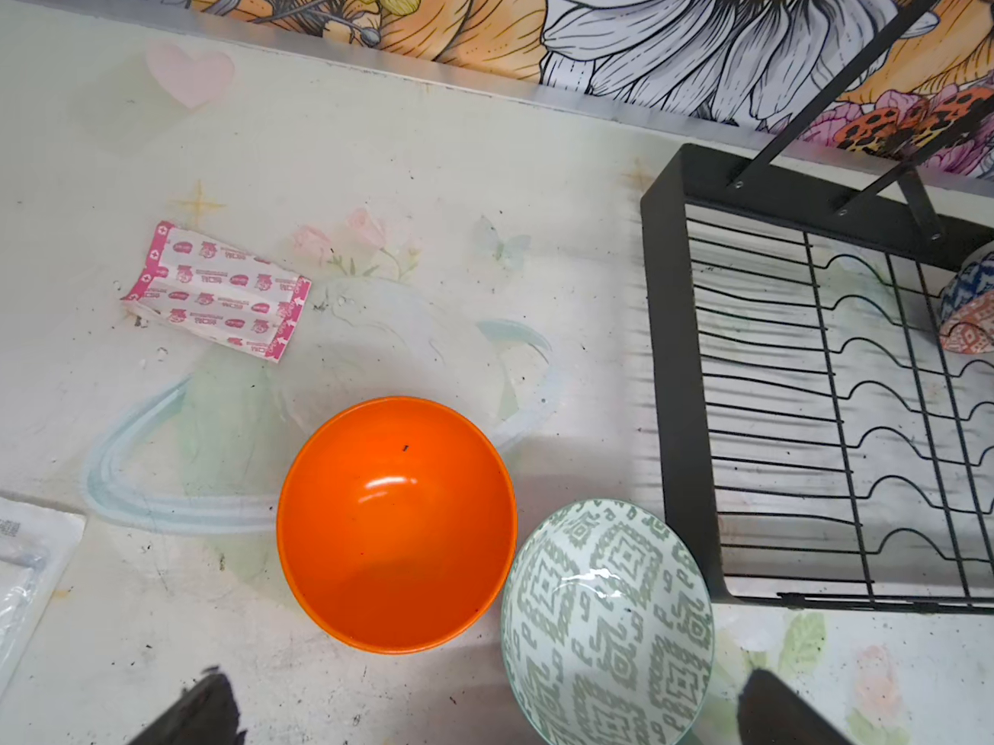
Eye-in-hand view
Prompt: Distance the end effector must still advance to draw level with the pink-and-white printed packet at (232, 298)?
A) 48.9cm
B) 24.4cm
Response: B) 24.4cm

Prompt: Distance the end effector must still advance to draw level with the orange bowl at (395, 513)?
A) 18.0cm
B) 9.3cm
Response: A) 18.0cm

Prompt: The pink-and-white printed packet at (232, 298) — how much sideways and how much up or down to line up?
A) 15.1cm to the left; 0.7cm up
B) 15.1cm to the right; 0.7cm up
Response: A) 15.1cm to the left; 0.7cm up

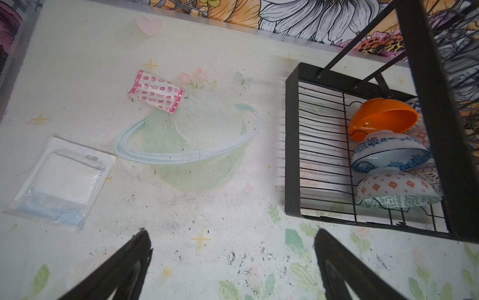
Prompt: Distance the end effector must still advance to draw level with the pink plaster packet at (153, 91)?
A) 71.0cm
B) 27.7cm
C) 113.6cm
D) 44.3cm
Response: B) 27.7cm

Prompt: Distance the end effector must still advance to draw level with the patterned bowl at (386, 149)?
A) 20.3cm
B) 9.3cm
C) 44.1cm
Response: A) 20.3cm

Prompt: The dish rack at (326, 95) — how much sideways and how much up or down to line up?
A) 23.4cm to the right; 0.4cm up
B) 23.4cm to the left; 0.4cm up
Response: A) 23.4cm to the right; 0.4cm up

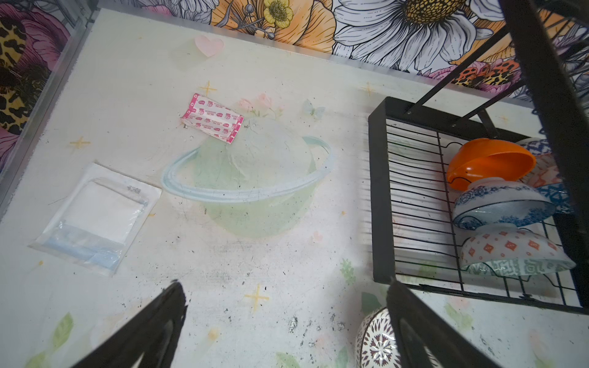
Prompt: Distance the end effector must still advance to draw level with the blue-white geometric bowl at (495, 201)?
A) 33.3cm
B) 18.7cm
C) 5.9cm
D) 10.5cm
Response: B) 18.7cm

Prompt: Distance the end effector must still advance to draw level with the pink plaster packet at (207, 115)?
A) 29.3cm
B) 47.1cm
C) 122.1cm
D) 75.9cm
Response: A) 29.3cm

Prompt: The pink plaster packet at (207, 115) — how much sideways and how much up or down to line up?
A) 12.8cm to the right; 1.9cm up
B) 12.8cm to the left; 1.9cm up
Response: B) 12.8cm to the left; 1.9cm up

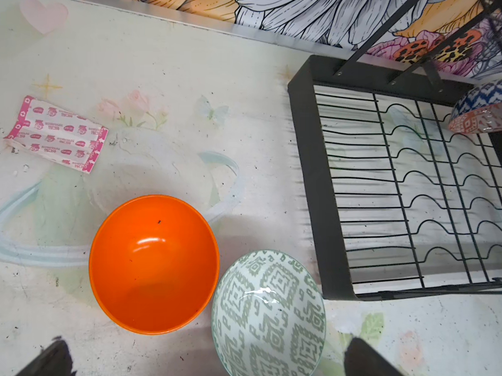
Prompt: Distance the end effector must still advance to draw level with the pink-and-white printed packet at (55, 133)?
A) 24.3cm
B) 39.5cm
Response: A) 24.3cm

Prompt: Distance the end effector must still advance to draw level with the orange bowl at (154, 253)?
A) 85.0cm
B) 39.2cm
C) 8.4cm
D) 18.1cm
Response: D) 18.1cm

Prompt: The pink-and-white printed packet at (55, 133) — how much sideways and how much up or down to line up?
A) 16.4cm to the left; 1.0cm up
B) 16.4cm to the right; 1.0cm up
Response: A) 16.4cm to the left; 1.0cm up

